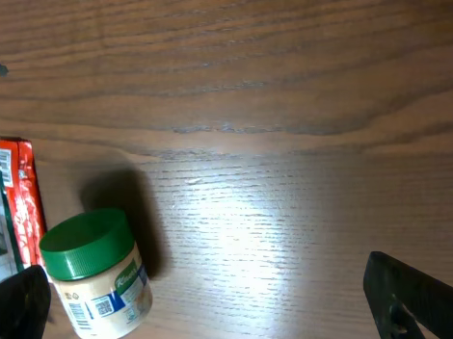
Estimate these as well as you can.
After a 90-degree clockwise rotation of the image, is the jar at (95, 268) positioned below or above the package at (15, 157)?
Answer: below
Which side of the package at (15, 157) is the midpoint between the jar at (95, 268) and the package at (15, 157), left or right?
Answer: right
